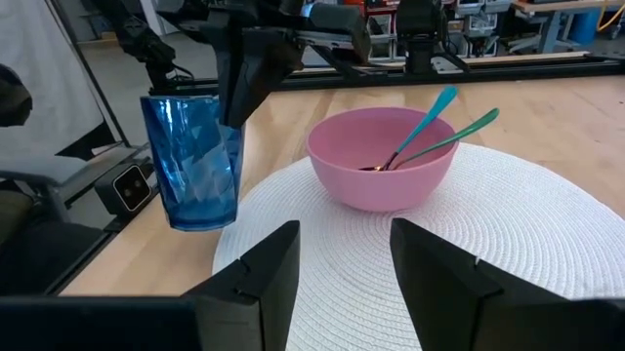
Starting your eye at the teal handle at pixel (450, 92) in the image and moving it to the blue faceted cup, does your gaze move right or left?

left

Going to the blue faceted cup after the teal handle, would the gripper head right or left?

left

